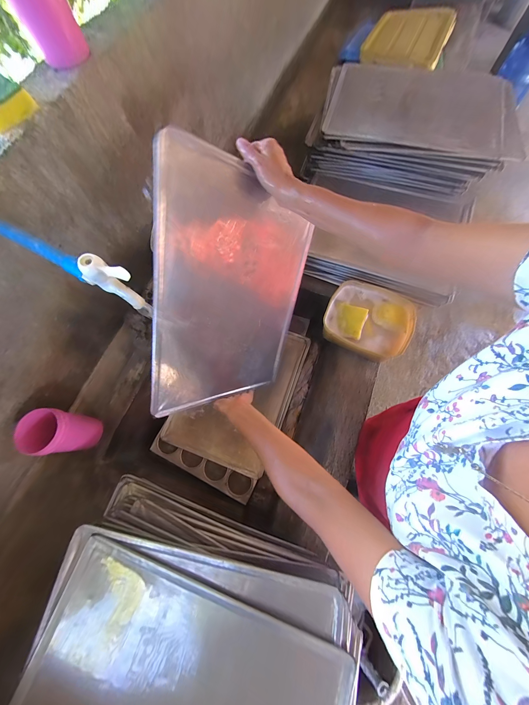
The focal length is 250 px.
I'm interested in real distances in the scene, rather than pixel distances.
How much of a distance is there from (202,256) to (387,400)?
126.5 cm

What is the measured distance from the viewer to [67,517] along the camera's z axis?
0.592m

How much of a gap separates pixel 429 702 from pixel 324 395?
0.476 metres

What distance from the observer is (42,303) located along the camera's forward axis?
50.2 cm

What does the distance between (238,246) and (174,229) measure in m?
0.124

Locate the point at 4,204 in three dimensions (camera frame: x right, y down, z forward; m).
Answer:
(-0.409, -0.233, 0.386)

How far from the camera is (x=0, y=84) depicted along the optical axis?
362 millimetres

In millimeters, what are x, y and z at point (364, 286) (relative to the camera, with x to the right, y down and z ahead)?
(257, -170, 631)

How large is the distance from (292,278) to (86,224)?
1.501 ft

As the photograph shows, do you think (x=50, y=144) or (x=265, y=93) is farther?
(x=265, y=93)

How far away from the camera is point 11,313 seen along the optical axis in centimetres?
45.7

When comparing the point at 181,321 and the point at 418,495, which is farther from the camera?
the point at 181,321

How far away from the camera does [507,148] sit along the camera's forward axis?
60.4 centimetres

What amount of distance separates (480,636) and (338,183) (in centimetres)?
96.6

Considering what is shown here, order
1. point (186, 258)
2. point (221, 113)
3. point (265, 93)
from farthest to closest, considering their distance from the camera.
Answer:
1. point (265, 93)
2. point (221, 113)
3. point (186, 258)

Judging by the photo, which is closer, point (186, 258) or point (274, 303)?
point (186, 258)

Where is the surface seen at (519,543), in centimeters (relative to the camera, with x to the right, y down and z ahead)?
(16.0, 12.0, 15.4)

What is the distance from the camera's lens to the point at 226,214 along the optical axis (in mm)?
410

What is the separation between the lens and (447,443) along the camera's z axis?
0.227 meters

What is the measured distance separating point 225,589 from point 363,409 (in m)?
0.437

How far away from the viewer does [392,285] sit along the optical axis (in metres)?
0.652

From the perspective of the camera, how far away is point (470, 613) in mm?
152

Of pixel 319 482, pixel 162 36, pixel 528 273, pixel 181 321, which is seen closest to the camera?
pixel 528 273
